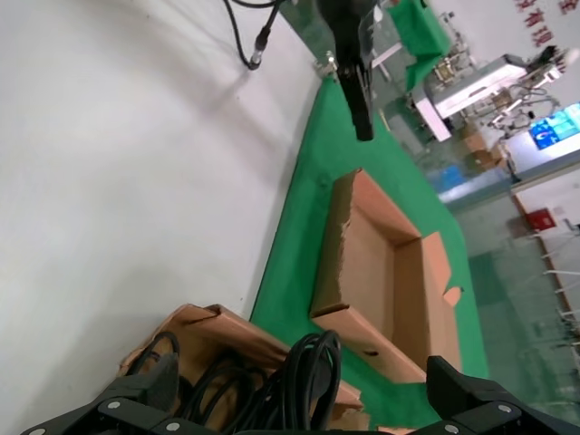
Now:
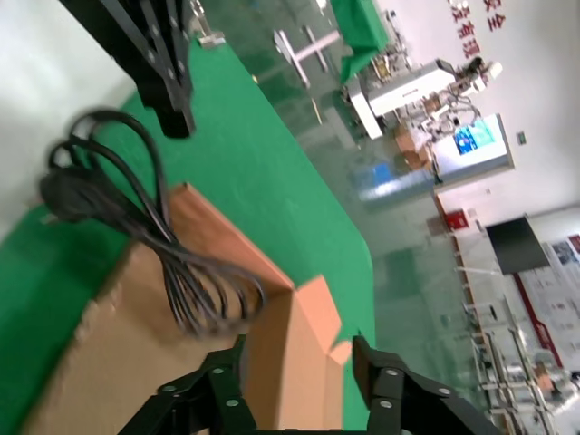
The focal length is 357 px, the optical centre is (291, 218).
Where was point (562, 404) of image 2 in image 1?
out of view
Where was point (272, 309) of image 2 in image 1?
[406, 252]
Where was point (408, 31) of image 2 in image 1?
[469, 29]
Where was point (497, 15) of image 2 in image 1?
out of view
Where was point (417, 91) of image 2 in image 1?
[485, 88]
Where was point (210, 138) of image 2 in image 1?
[348, 139]
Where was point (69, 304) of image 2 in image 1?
[313, 227]
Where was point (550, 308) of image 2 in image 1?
out of view
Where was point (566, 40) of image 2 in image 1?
out of view
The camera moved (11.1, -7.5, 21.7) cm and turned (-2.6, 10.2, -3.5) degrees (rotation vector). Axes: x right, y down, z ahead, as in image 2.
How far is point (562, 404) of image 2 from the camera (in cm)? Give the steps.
Match in image 1: out of view, so can't triangulate
Depth by eye ≈ 393.6 cm
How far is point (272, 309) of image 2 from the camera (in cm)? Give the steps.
Match in image 1: (406, 252)
Lens distortion: small
With the camera's turn undone = (406, 252) rotated by (2.6, -10.2, 3.5) degrees = (337, 239)
Shift in y = 239 - 309 = -70 px
Pixels from centre = 239 - 218 = 21 px
Depth = (focal length · move down - pixels from centre · move ahead) / shift = (357 · (-7.5) - 21 · 21.7) / (-70) = (-2677.5 - 455.7) / (-70) = -3133.2 / (-70) = 44.8 cm
